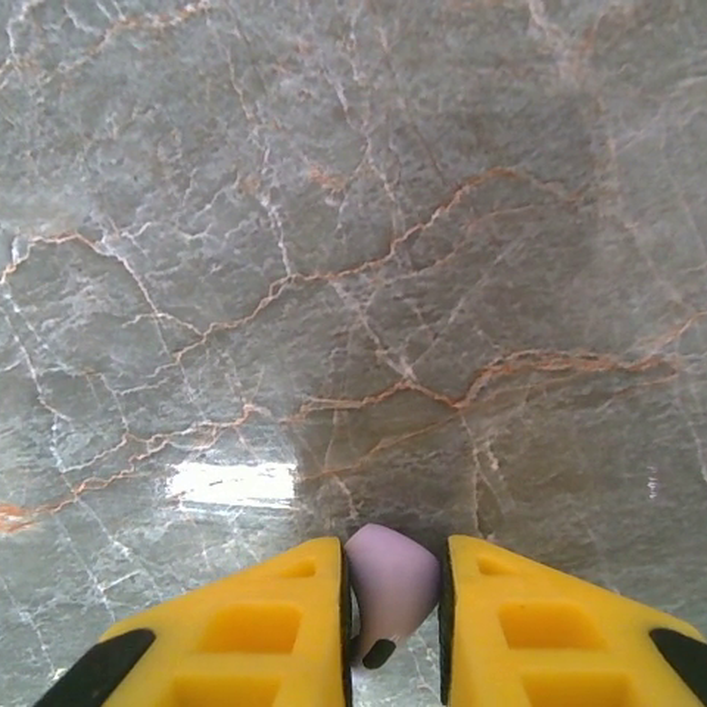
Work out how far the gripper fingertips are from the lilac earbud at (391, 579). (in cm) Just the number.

0.6

